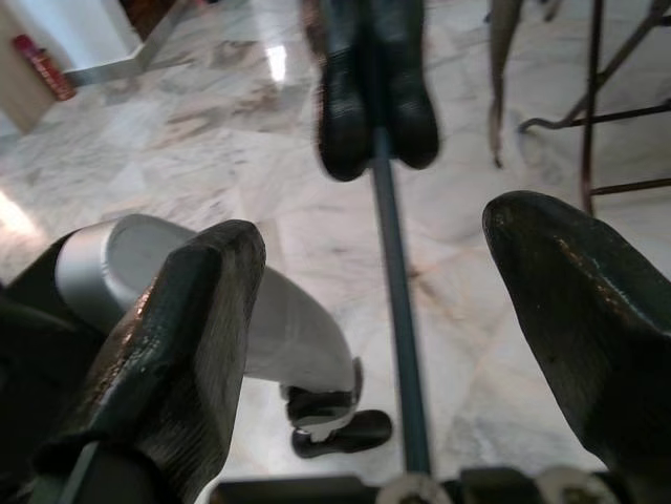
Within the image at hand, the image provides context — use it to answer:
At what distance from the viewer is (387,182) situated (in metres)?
0.123

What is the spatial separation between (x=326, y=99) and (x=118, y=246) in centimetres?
18.3

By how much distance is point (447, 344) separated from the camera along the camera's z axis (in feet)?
2.790

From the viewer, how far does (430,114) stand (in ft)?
0.421

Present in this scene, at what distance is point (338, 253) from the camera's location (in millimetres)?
1024

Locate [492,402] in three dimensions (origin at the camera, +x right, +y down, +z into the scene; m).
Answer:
(0.275, 0.275, 0.758)

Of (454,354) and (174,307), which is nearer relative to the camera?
(174,307)

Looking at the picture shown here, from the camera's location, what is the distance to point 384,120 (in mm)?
127

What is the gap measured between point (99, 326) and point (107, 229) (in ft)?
0.187

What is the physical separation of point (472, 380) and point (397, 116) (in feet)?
2.506

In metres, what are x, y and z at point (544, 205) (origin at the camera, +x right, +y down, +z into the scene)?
(0.040, -0.008, 0.082)

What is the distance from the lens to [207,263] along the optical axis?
69 millimetres

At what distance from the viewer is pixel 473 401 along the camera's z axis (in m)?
0.770

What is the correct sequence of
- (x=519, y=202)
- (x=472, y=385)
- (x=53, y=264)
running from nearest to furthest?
(x=519, y=202) → (x=53, y=264) → (x=472, y=385)

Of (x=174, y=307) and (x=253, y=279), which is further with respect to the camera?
(x=253, y=279)

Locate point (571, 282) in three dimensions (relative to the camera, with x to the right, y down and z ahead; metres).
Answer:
(0.038, 0.006, 0.069)

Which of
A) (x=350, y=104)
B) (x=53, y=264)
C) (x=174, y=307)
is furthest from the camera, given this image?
(x=53, y=264)

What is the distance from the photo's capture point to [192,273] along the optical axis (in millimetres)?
66

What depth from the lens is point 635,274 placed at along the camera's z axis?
62 mm

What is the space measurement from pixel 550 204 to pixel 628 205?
1054mm

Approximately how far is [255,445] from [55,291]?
64.0cm

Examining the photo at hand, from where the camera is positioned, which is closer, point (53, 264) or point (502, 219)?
point (502, 219)

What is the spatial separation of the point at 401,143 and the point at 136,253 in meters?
0.195
